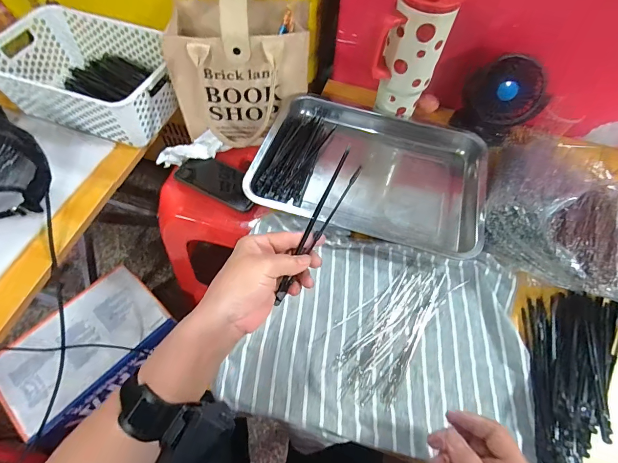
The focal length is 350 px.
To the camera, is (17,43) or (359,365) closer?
(359,365)

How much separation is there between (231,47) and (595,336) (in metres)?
0.635

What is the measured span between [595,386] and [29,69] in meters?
1.032

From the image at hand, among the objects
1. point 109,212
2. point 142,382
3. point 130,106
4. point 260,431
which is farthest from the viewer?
point 109,212

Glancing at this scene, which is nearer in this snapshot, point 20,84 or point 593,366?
point 593,366

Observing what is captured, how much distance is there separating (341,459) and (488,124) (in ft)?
1.845

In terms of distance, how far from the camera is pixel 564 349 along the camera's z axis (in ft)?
1.375

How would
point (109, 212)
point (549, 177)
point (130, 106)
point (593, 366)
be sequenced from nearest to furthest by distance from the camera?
point (593, 366) < point (549, 177) < point (130, 106) < point (109, 212)

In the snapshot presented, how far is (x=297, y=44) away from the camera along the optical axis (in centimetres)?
54.3

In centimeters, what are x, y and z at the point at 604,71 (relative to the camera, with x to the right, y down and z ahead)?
(49.3, -26.8, 58.1)

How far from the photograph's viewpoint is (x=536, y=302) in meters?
0.474

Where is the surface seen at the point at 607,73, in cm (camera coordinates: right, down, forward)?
(49.7, -26.3, 57.9)

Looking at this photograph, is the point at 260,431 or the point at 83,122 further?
the point at 260,431

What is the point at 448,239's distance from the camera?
1.673ft

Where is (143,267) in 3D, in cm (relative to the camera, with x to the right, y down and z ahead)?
(-49.9, 10.8, 104.6)

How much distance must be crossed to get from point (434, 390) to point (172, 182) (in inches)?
22.20

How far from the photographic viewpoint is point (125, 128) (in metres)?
0.599

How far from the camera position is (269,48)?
1.743ft

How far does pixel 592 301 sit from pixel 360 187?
35.4 cm

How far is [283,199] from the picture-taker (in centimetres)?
53.3

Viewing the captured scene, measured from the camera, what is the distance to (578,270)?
0.407 metres

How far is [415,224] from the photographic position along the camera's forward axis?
0.527 metres

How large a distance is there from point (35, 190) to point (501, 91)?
755mm
